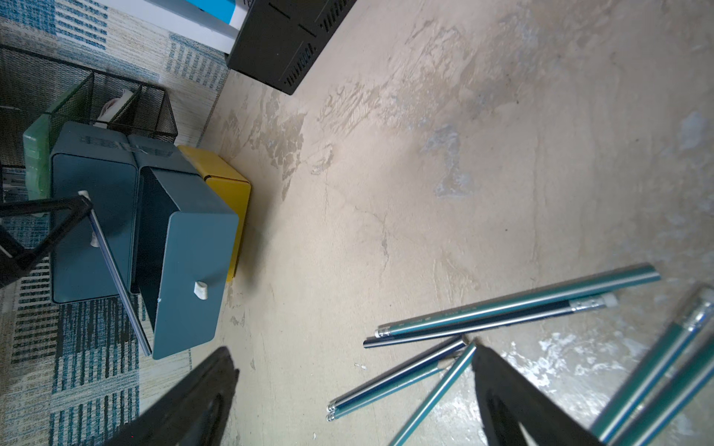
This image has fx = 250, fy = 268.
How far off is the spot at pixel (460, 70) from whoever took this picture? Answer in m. ~0.20 metres
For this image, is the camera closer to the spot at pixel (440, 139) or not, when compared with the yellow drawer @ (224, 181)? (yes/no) Yes
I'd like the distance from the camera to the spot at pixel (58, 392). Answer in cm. ~55 centimetres
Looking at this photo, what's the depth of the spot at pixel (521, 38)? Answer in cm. ~17 centimetres
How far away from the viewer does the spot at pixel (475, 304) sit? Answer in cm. ~19 centimetres
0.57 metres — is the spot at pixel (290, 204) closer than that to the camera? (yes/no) Yes
